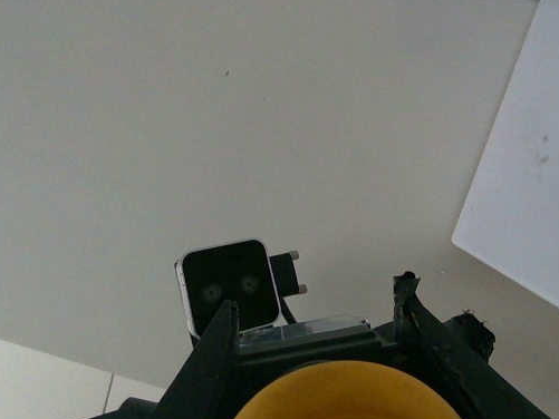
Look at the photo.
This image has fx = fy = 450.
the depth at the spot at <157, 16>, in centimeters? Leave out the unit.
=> 62.8
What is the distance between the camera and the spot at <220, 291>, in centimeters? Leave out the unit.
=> 21.2
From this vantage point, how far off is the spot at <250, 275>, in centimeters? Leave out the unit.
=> 21.8
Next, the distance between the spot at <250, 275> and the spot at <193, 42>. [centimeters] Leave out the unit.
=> 51.1
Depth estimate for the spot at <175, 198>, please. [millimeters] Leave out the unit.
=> 665
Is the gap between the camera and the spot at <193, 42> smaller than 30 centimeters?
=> no
